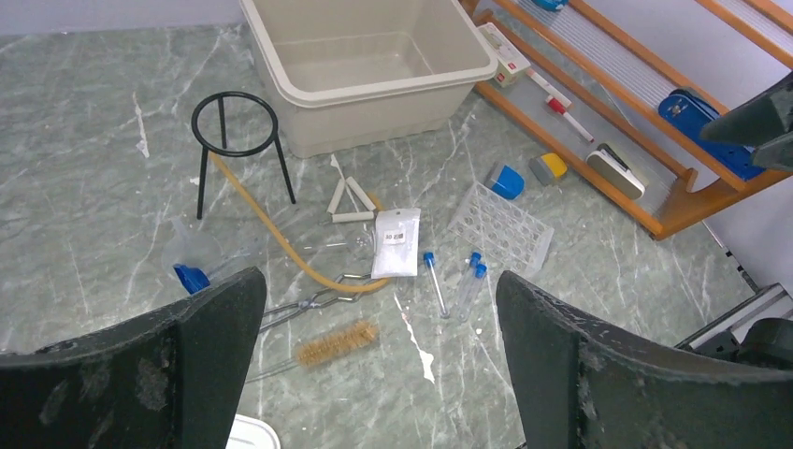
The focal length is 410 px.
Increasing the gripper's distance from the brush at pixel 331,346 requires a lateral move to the right.
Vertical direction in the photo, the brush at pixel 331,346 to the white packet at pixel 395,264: up.
